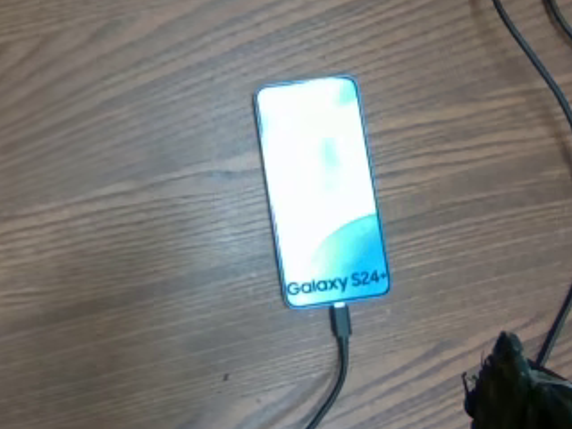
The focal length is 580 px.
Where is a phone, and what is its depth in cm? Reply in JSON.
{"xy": [308, 111], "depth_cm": 41.4}
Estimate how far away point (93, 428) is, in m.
0.39
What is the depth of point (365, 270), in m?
0.40
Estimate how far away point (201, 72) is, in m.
0.42
